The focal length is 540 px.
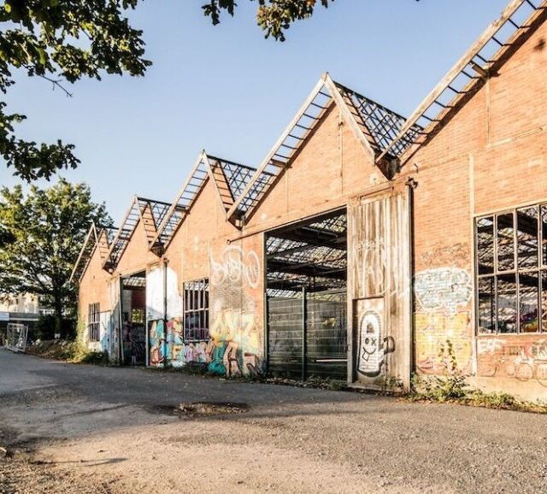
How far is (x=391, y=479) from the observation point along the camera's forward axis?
16.1 feet

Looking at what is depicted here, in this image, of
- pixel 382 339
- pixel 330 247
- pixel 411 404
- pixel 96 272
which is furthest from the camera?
pixel 96 272

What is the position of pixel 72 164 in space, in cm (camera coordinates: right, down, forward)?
(-253, -103, 673)

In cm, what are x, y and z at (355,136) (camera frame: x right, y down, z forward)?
(200, -269, 1301)

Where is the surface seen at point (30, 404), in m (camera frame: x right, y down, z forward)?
(-4.82, 3.12, 10.62)

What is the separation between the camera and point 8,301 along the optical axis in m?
37.1

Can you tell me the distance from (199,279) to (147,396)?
7.85m

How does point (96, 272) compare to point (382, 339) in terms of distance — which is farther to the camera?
point (96, 272)

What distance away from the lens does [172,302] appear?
67.8 feet

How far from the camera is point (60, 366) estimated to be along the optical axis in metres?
22.9

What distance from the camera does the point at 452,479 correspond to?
4.87 meters

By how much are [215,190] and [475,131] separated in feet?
31.1

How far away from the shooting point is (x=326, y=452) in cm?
595

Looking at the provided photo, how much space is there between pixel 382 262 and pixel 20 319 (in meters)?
62.2

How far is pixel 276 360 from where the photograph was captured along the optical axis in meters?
15.3

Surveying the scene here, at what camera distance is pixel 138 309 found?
2811 centimetres

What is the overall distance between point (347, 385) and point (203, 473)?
788 cm

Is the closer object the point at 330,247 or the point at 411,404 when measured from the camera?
the point at 411,404

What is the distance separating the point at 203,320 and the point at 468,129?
11.4 m

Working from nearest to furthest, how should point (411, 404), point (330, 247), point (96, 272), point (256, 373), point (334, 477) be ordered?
point (334, 477)
point (411, 404)
point (256, 373)
point (330, 247)
point (96, 272)

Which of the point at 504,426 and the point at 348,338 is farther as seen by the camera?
the point at 348,338

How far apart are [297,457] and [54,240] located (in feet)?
112

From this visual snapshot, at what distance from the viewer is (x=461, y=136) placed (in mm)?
10984
